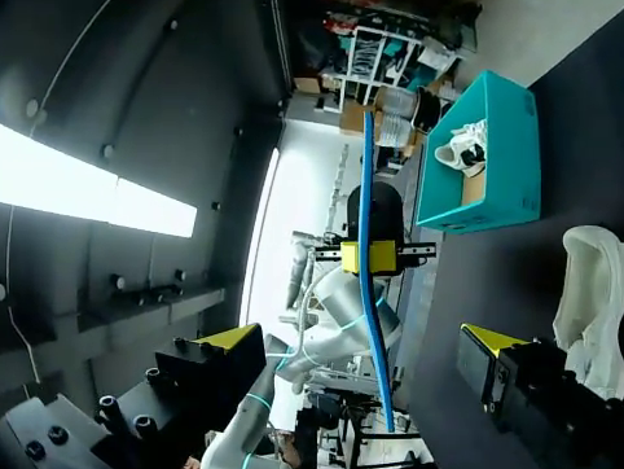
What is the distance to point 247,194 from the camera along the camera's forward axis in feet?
16.30

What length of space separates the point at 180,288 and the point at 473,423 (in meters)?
4.00

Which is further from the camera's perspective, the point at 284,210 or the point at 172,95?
the point at 284,210

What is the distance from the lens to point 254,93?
15.029ft

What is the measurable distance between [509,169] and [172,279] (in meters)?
4.27

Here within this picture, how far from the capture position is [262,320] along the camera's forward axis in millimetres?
4871

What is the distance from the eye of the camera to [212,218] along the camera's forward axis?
479.1cm

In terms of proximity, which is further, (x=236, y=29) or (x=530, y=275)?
(x=236, y=29)

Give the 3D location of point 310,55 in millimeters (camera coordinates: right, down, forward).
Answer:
(-127, -2323, 3005)

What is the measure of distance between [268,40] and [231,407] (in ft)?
14.62

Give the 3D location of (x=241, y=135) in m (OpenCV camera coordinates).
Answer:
(-1.446, -1.912, 4.999)

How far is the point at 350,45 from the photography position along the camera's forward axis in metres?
2.87

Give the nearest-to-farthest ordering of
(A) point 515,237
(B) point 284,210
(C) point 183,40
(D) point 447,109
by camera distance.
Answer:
(A) point 515,237
(D) point 447,109
(C) point 183,40
(B) point 284,210

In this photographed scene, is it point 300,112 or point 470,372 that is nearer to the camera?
point 470,372

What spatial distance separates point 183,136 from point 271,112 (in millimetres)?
2214

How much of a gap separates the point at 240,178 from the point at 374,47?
129.92 inches

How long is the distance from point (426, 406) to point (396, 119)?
2.65 meters

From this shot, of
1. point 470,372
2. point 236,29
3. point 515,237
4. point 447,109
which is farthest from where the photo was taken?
point 236,29

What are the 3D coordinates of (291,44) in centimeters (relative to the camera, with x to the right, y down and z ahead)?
(-48.7, -315.4, 377.4)

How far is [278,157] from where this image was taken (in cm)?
499.8

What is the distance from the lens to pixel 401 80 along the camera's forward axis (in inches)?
134.86

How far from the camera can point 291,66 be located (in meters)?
4.23

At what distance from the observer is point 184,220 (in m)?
2.30
